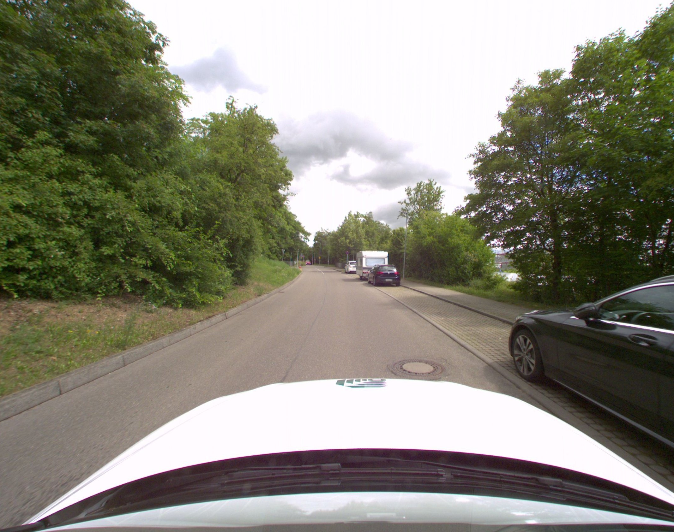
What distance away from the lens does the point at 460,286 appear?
53.6 ft

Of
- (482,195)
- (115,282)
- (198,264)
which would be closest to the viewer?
(115,282)

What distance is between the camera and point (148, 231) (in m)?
7.26

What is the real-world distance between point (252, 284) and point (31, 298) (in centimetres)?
997

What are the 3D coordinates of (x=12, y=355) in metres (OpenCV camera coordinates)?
(-4.15, 1.14, 4.26)

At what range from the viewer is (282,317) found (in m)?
8.95

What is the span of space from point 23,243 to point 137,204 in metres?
1.82

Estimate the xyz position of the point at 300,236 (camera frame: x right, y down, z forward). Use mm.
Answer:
(-7994, -6575, 70139)

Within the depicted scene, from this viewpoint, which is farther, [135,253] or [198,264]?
[198,264]

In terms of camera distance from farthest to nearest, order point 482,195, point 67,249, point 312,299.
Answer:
1. point 312,299
2. point 482,195
3. point 67,249

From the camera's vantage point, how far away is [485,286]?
16.0 meters

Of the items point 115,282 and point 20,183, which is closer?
point 20,183

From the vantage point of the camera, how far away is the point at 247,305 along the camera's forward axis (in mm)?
10978

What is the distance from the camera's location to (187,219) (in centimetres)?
888

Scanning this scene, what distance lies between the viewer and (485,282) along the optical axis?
15719mm

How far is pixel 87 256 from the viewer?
637cm

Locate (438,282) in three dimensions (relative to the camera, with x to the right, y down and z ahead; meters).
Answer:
(7.21, 1.17, 21.09)

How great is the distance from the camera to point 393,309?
10.2m

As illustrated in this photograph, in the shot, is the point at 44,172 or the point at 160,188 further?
the point at 160,188

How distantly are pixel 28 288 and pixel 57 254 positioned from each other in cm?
80

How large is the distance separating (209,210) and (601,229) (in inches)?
467

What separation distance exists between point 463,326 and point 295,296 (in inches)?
351

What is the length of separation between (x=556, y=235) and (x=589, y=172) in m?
3.97
